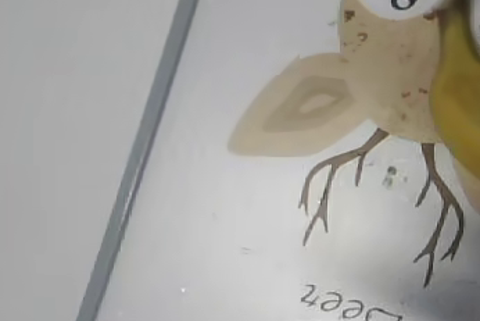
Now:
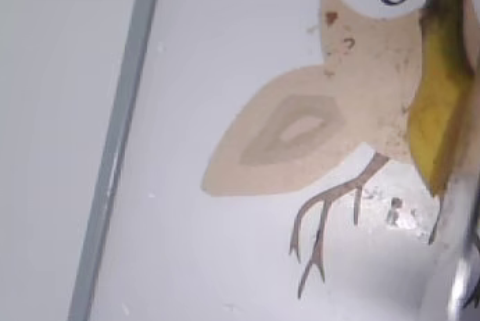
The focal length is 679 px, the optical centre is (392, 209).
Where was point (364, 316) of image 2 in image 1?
[358, 262]
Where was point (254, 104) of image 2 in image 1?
[279, 81]
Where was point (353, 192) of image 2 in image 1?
[356, 159]
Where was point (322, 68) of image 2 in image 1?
[338, 56]
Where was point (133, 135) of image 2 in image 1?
[171, 99]
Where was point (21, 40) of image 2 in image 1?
[77, 11]
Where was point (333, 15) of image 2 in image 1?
[351, 13]
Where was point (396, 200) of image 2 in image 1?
[391, 168]
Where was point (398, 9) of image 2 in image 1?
[405, 13]
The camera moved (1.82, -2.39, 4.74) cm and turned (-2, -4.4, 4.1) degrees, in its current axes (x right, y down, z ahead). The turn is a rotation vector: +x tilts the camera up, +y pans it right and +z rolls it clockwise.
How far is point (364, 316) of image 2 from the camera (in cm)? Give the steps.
Same point in image 1: (358, 262)
Lens distortion: small
Without the rotation = (358, 262) rotated by (2, 4.4, -4.1) degrees = (413, 239)
Parallax in y = 239 - 316 = -77 px
Pixels from centre = 239 - 209 = 30 px
Depth = (focal length × move down - pixels from centre × move ahead) / parallax = (679 × (-2.39) - 30 × 4.74) / (-77) = (-1622.81 - 142.2) / (-77) = -1765.01 / (-77) = 22.9 cm
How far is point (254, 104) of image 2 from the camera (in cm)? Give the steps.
Same point in image 1: (279, 81)
Lens distortion: small
Without the rotation = (279, 81) rotated by (2, 4.4, -4.1) degrees = (322, 64)
Parallax in x = 322 - 254 = 68 px
Pixels from centre = 322 - 392 = -70 px
Depth = (focal length × move right - pixels from centre × move ahead) / parallax = (679 × 1.82 - (-70) × 4.74) / 68 = (1235.78 - (-331.8)) / 68 = 1567.58 / 68 = 23.1 cm
